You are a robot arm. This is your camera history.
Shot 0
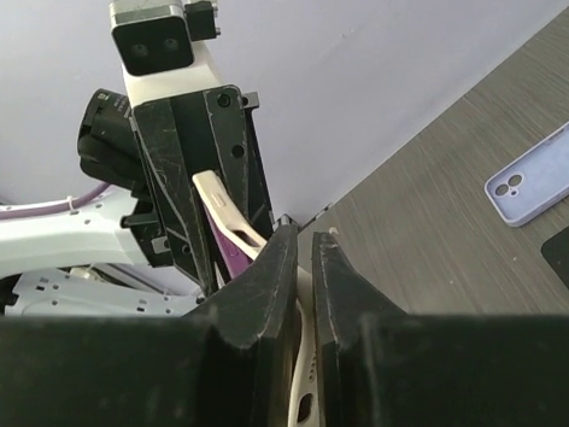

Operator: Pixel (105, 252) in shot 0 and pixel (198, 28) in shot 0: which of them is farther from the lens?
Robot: Pixel (105, 252) in shot 0
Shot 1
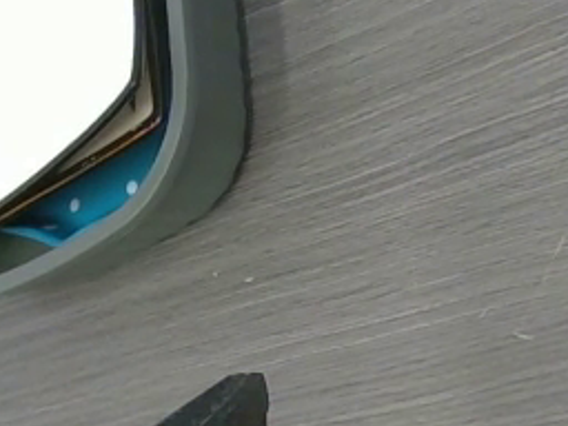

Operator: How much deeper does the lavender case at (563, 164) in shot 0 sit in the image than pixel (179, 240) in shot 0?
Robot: 0.182m
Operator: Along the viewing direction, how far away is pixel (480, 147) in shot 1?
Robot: 0.355m
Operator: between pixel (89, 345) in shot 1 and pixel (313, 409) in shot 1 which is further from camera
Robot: Pixel (89, 345) in shot 1
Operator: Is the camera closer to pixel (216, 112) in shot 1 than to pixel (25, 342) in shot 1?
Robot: Yes
